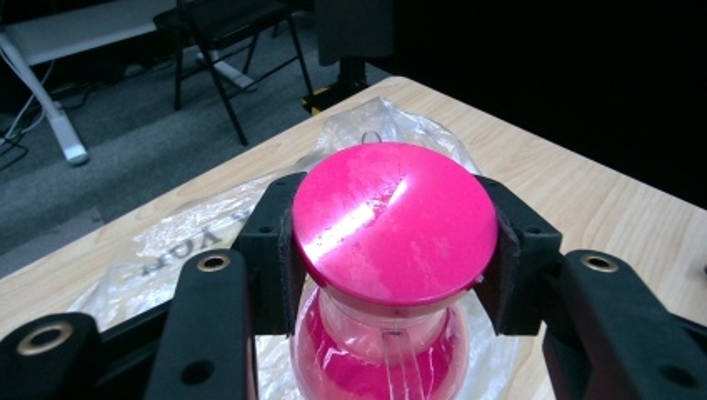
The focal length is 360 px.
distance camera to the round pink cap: 8cm
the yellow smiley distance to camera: no yellow smiley in view
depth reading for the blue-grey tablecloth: no blue-grey tablecloth in this image
